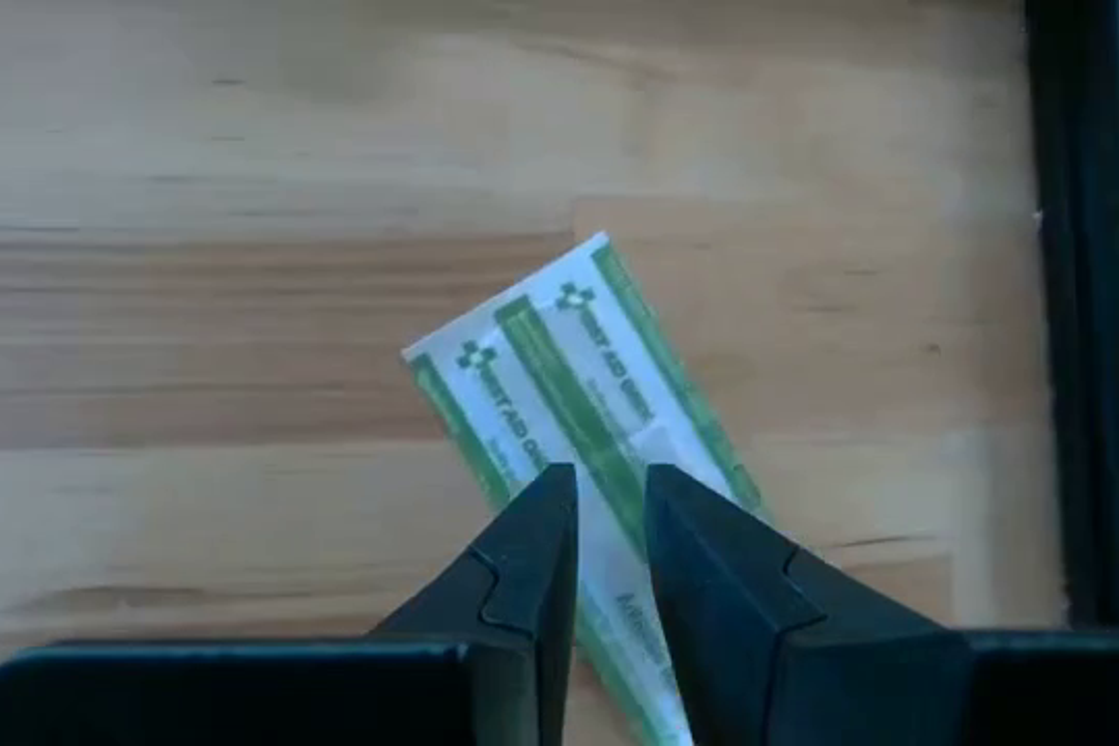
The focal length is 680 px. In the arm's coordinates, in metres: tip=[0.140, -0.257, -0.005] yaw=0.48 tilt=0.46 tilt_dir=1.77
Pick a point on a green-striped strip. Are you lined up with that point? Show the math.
Green-striped strip: at (564, 394)
Where the gripper would land: (604, 484)
Gap right in the picture ~ -0.007 m
Gap up in the picture ~ 0.016 m
Picture right, in the arm's axes = (cos(yaw), sin(yaw)) = (cos(0.48), sin(0.48)) = (0.887, 0.462)
Picture up, in the arm's axes = (-sin(yaw), cos(yaw)) = (-0.462, 0.887)
Move = gap right * picture right + gap up * picture up = -0.007 * (0.887, 0.462) + 0.016 * (-0.462, 0.887) = (-0.014, 0.011) m
Goal = tip + move = (0.140, -0.257) + (-0.014, 0.011) = (0.126, -0.246) m
Length of the move = sqrt((-0.014)**2 + 0.011**2) = 0.018 m
Lined up (within 0.02 m)? 0.018 < 0.02, so yes
